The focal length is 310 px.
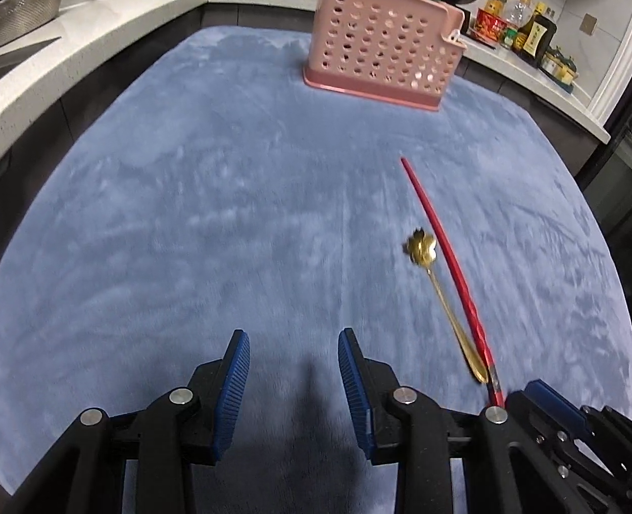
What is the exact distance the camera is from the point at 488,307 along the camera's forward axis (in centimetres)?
21.3

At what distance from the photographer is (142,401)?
136mm

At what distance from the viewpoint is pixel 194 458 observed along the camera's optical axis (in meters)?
0.063

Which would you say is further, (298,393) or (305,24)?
(305,24)

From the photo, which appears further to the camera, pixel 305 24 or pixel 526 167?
pixel 305 24

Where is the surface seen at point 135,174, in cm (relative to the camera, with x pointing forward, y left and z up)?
(21.6, 14.5, 6.7)

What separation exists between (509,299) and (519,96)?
0.793m

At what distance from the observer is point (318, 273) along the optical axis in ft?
0.656

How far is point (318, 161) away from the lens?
258 mm

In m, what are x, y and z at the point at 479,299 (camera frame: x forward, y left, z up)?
(0.214, -0.126, -0.032)

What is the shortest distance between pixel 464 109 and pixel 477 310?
0.345 meters

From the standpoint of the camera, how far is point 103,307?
0.157 meters

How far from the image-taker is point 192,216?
20.4 cm

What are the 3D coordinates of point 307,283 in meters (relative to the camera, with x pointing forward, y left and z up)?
(0.194, 0.005, -0.017)

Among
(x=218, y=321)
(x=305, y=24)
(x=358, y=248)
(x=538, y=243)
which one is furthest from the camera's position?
(x=305, y=24)

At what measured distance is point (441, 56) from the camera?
296 mm

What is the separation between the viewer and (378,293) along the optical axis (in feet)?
0.658

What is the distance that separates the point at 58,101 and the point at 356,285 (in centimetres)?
38.3

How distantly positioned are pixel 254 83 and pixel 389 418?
1.179 feet

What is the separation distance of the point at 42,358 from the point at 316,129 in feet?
0.971

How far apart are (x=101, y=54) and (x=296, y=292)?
397mm

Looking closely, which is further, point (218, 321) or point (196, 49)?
point (196, 49)

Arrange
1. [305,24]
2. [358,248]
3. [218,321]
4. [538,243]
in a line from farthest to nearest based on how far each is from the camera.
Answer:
1. [305,24]
2. [538,243]
3. [358,248]
4. [218,321]
